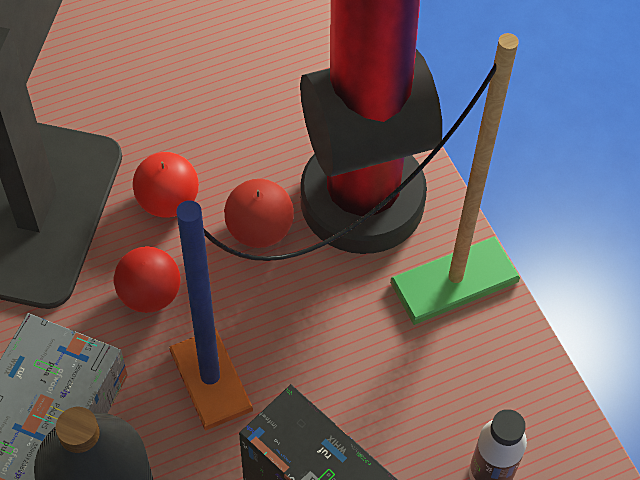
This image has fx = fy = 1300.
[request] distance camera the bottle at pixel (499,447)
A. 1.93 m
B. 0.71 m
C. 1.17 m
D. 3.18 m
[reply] C. 1.17 m
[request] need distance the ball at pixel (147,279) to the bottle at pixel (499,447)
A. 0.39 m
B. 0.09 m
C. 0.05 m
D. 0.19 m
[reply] A. 0.39 m
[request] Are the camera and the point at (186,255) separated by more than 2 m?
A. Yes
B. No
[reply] B. No
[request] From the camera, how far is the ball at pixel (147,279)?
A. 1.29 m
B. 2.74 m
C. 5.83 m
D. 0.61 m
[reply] A. 1.29 m
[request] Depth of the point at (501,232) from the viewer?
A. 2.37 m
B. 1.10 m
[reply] A. 2.37 m
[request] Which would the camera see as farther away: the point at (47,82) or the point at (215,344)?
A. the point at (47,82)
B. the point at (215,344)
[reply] A. the point at (47,82)
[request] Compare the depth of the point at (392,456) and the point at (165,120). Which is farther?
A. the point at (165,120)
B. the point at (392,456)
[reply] A. the point at (165,120)
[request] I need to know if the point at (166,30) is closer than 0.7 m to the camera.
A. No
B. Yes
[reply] A. No
